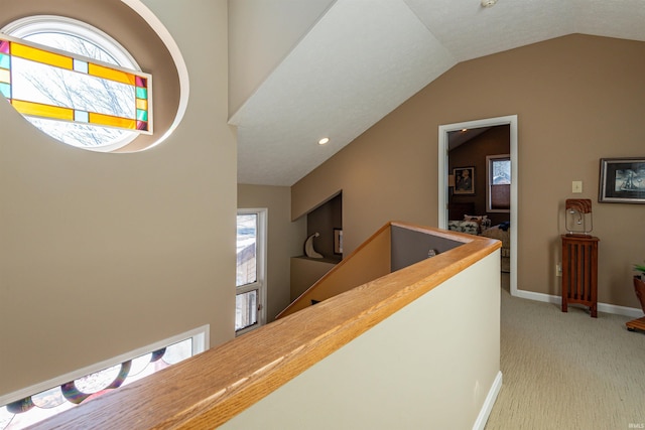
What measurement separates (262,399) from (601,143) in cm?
388

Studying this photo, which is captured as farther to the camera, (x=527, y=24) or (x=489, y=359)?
(x=527, y=24)

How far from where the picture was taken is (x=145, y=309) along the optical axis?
268 cm

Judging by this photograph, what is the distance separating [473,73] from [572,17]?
104 cm

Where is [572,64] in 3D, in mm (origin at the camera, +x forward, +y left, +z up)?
(3168, -2503, 1501)

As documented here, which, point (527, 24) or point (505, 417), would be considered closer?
point (505, 417)

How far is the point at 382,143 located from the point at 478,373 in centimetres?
359

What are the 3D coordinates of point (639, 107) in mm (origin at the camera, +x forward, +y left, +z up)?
(2881, -2880, 980)

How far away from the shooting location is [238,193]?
4898 mm

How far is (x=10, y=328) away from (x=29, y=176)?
0.99 metres

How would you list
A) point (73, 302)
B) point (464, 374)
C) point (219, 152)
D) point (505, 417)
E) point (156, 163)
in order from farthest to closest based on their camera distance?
point (219, 152) → point (156, 163) → point (73, 302) → point (505, 417) → point (464, 374)

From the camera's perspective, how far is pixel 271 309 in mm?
5609

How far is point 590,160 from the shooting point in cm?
310

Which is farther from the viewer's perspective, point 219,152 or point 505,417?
point 219,152

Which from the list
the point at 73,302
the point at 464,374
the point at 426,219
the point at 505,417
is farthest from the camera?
the point at 426,219

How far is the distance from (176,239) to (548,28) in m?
4.06

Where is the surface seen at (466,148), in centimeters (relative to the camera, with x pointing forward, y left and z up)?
(719, -326, 151)

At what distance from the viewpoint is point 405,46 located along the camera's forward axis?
3.23 m

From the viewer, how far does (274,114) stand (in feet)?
11.3

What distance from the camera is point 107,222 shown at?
245 centimetres

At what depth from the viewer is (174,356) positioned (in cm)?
307

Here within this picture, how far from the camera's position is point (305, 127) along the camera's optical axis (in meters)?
4.00

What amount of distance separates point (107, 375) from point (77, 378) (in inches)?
13.2
